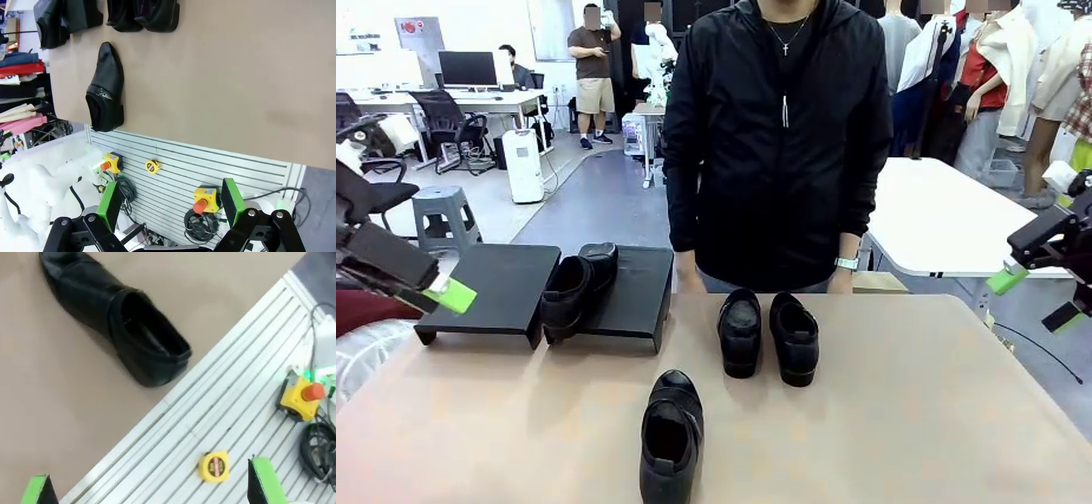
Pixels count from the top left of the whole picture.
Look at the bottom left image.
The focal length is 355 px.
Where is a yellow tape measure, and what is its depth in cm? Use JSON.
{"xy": [214, 468], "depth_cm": 66.1}
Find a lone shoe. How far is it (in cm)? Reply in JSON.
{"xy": [117, 315], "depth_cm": 42.8}
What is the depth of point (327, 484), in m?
0.728
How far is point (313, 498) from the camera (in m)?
0.746
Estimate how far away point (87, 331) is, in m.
0.506
